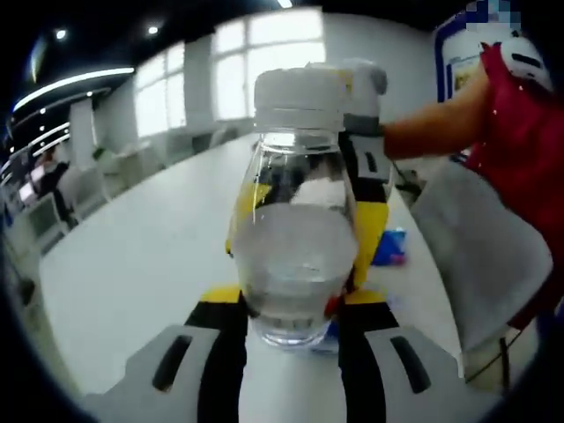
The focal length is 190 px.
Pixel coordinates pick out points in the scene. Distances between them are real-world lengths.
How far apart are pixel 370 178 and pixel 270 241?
8.2cm

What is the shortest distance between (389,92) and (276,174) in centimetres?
264.8

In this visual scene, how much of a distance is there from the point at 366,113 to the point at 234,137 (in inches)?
112.55

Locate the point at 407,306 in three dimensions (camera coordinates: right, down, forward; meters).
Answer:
(0.186, 0.156, 0.220)

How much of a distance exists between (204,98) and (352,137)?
126.49 inches

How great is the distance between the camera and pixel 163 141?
2.027m

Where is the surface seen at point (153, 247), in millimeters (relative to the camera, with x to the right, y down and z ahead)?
(-314, 94, 343)

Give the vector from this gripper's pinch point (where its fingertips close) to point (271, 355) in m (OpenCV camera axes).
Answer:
(-0.019, 0.132, 0.051)

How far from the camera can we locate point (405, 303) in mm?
225

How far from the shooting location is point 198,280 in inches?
10.98

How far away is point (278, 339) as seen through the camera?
3.32 inches

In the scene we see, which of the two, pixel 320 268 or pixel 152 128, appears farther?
pixel 152 128

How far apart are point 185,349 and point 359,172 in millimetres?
133

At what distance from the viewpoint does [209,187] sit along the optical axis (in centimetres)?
64.5

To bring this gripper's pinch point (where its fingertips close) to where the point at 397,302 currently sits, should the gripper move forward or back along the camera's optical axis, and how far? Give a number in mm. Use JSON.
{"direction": "forward", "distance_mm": 105}

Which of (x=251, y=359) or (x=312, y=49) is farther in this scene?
(x=312, y=49)

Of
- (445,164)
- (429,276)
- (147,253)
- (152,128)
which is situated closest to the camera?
(429,276)

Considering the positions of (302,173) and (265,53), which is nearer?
(302,173)

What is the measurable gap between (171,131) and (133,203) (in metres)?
3.118

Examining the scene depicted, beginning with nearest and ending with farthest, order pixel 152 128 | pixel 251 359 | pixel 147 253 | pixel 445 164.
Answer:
pixel 251 359
pixel 147 253
pixel 445 164
pixel 152 128

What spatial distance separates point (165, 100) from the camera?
8.330 feet

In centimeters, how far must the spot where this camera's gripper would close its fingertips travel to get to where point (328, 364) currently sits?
15.1

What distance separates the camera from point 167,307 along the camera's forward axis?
0.220 meters

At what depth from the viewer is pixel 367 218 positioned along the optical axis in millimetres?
97

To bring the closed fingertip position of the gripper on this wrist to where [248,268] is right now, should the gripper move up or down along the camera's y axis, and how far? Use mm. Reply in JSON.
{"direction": "up", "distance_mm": 26}

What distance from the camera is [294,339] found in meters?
0.084

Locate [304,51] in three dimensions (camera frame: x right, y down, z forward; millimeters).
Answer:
(206, -2113, 1893)
